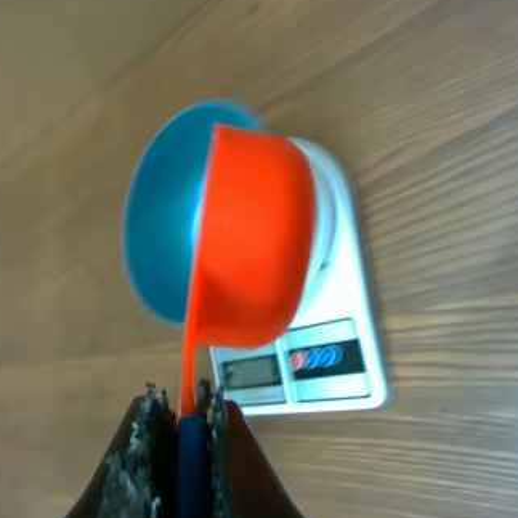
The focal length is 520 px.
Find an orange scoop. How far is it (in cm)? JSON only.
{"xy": [250, 257], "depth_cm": 11.1}
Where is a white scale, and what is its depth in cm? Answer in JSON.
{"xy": [315, 372], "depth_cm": 38.3}
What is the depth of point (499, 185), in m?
0.33
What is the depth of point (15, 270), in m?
0.83
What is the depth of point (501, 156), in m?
0.33
